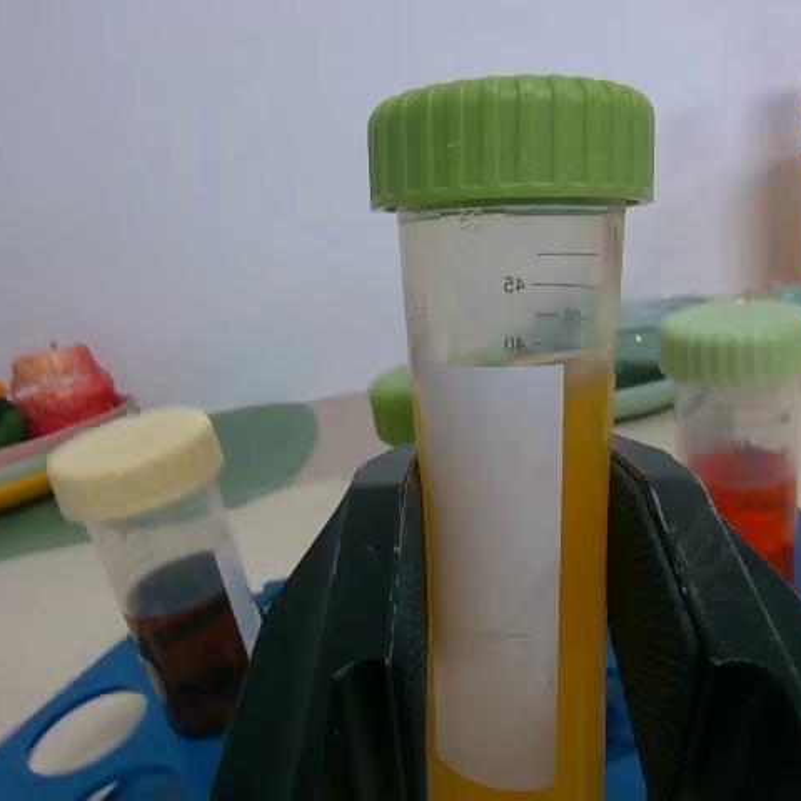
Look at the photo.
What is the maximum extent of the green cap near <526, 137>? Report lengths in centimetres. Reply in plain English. That's around 3.2 cm.
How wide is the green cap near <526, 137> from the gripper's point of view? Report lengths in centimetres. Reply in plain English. About 1.2 cm, judging by the image.
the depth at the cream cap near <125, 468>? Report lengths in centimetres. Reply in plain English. Approximately 13.6 cm.
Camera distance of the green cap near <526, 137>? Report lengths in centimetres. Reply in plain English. I'd say 6.5 cm.
